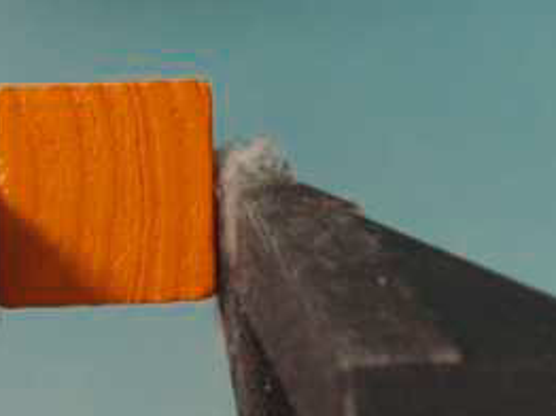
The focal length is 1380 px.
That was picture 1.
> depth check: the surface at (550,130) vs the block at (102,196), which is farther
the surface at (550,130)
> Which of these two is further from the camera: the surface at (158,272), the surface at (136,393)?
The surface at (136,393) sits farther back.
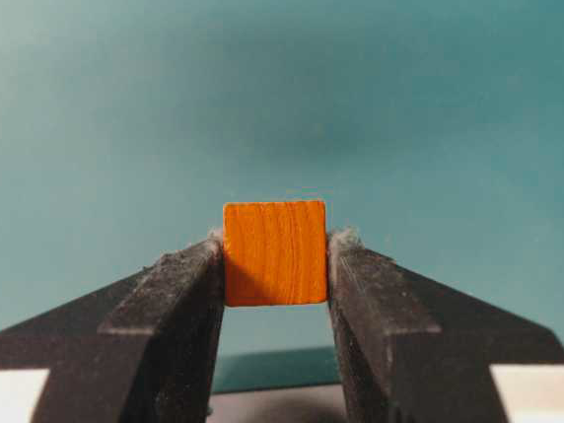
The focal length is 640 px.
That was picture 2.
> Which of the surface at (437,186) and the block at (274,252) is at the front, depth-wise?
The block at (274,252) sits closer.
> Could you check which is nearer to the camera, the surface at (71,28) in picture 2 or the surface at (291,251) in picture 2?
the surface at (291,251) in picture 2
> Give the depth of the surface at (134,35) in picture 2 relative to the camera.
32.9 cm.
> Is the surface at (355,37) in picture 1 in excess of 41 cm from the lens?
Nope.
